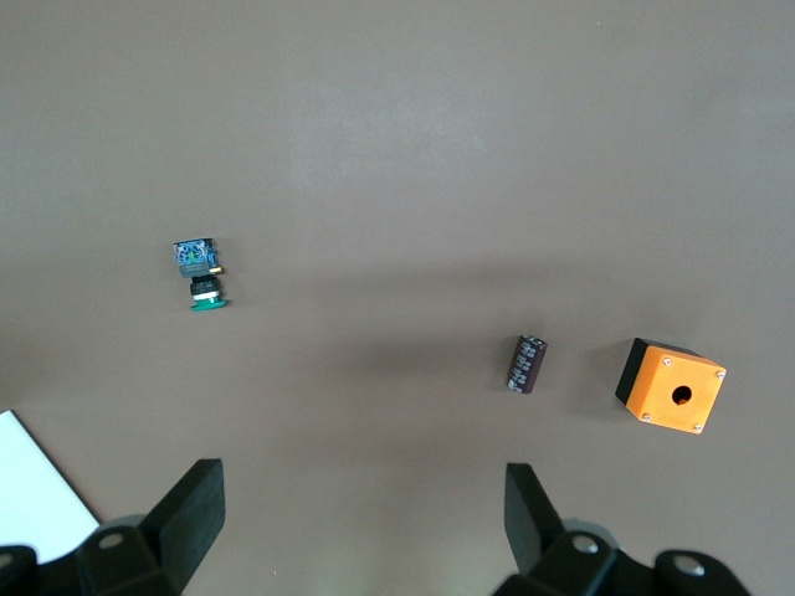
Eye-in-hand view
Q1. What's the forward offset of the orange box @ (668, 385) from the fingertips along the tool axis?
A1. 0.330 m.

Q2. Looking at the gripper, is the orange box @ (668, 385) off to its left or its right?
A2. Right.

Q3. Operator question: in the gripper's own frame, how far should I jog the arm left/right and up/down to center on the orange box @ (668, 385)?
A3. Right by 0.296 m, down by 0.069 m.

